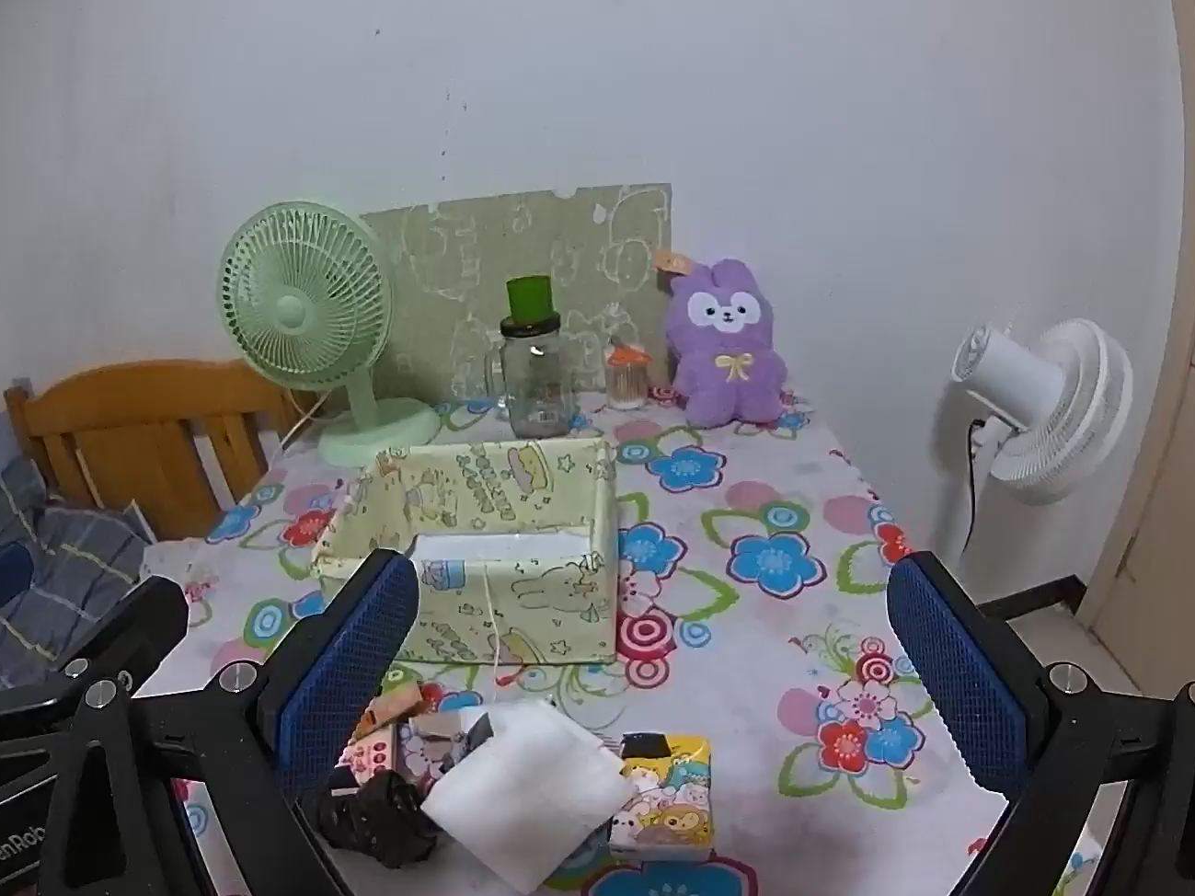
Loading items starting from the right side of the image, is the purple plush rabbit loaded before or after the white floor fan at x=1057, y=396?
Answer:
after
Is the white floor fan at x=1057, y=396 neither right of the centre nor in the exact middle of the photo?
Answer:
no
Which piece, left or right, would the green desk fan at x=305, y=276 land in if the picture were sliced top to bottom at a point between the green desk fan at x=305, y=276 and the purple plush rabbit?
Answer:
left
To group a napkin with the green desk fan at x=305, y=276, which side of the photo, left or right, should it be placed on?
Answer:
left
